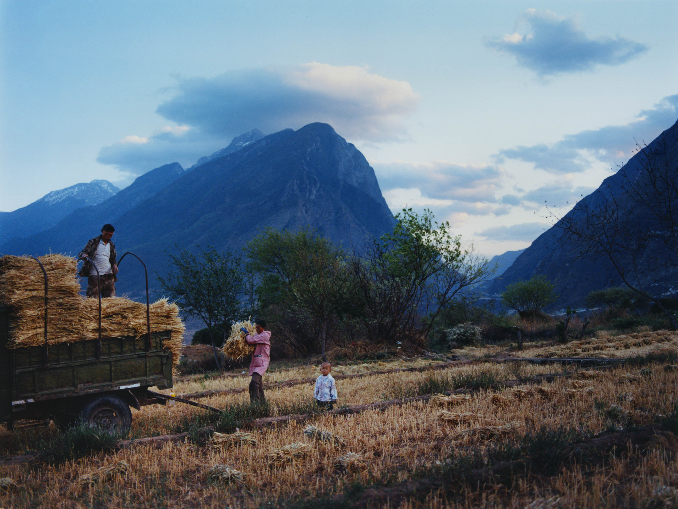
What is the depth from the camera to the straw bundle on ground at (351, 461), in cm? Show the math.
Opposite edges: (334, 462), (364, 462)
Real span across the line of sight ≈ 36.8 cm
Apparent span = 364 - 334 = 30 px
Focal length ≈ 450 px
Distance from the camera = focal length * real span / apparent span = 450 * 36.8 / 30 = 552.0 cm
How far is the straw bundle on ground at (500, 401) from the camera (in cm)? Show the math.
Opposite edges: (490, 397), (510, 404)
Real span across the line of sight ≈ 37.7 cm
Apparent span = sqrt((510 - 490)^2 + (404 - 397)^2) = 21 px
Distance from the camera = focal length * real span / apparent span = 450 * 37.7 / 21 = 807.9 cm
